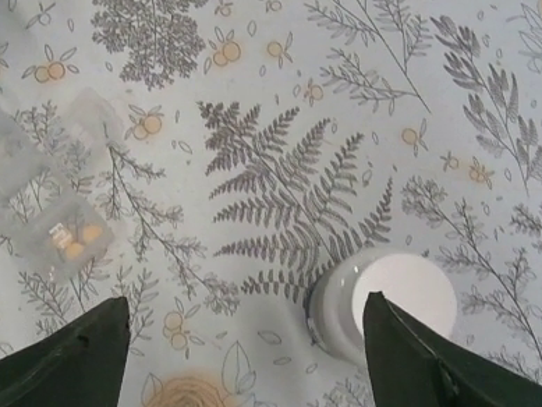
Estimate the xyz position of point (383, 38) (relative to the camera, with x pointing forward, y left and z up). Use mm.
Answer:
(314, -63, 92)

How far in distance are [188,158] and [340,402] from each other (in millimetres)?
148

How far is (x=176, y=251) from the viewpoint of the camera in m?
0.280

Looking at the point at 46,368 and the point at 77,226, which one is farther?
the point at 77,226

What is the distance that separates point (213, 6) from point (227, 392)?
209 millimetres

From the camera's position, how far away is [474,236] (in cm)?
29.3

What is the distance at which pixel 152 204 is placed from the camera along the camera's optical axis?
28.5 centimetres

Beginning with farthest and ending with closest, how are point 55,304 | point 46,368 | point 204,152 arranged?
point 204,152 > point 55,304 > point 46,368

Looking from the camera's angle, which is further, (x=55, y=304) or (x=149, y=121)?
(x=149, y=121)

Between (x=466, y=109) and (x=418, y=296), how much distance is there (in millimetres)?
151

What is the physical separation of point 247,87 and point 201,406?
0.169 metres

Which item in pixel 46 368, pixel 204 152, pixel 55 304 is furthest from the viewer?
pixel 204 152

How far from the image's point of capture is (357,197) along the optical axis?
293mm

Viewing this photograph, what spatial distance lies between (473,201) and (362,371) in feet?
0.355

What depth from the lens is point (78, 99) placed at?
29.4 centimetres

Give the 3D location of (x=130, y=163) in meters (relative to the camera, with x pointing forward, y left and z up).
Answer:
(0.289, 0.074, 0.021)

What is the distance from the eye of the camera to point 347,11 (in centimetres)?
31.7

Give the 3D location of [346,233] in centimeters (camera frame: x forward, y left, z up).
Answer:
(28.8, -3.9, -1.6)

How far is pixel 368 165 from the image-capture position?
0.297 metres

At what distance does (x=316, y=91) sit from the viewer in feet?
1.000

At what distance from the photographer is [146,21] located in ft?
1.007

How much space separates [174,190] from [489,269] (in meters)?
0.170

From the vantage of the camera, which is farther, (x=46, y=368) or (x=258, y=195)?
(x=258, y=195)
